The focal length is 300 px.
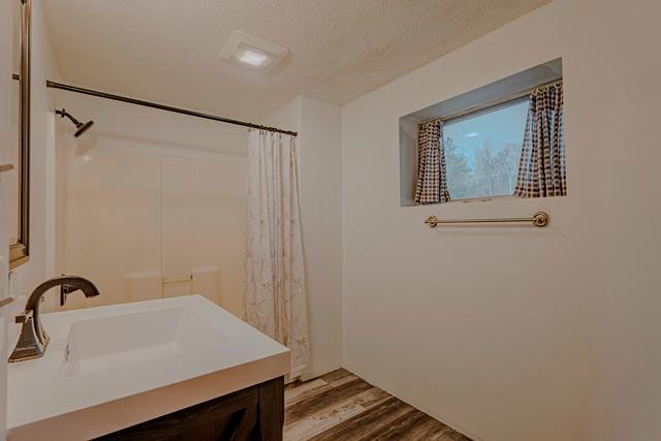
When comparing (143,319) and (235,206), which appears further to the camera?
(235,206)

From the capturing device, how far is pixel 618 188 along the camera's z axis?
3.88 feet

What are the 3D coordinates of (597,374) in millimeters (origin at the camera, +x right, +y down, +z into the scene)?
(1091, 629, 1245)

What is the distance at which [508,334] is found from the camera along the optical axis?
1.54 metres

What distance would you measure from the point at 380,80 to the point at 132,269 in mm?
2307

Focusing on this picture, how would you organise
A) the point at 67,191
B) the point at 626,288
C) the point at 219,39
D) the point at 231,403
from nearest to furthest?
the point at 231,403 → the point at 626,288 → the point at 219,39 → the point at 67,191

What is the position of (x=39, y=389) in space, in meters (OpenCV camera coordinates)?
(-0.64, 0.38, 0.67)

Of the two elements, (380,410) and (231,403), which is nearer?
(231,403)

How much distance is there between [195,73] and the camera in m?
2.03

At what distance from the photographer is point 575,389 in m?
1.31

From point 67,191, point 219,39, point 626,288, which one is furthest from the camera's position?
point 67,191

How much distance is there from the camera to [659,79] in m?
1.06

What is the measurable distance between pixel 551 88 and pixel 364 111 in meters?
1.20

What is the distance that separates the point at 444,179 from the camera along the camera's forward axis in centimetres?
205

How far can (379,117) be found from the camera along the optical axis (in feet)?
7.31

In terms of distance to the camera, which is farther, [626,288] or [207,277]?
[207,277]

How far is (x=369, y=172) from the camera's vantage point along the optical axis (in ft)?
7.55

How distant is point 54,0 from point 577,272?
2605mm

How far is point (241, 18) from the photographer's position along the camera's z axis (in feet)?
4.91

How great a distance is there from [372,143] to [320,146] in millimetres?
418

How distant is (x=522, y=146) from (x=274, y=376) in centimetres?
166

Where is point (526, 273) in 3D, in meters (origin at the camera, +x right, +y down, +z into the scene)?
(0.95, 0.25, 1.47)

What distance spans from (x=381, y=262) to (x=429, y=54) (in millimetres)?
1370
